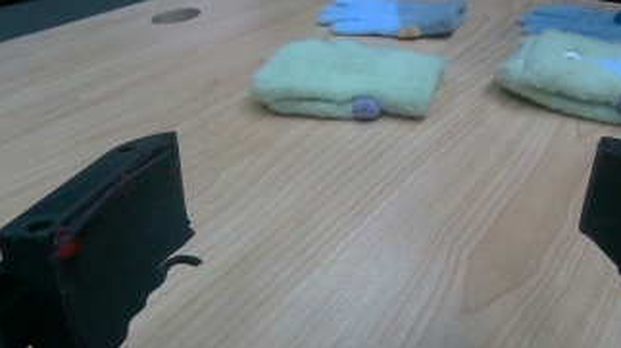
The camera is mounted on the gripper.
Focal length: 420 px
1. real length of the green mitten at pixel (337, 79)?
108 mm
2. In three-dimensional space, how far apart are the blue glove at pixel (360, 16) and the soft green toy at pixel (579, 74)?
196 mm
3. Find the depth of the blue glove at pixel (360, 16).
371 mm
